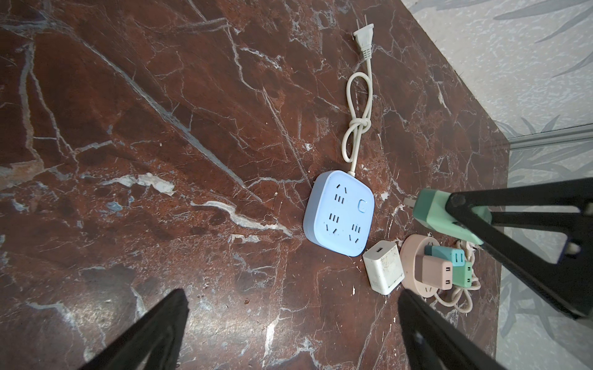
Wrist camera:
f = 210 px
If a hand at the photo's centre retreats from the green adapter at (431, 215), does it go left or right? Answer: left
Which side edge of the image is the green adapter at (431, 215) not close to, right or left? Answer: left
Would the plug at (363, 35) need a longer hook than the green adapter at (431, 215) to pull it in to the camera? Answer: yes
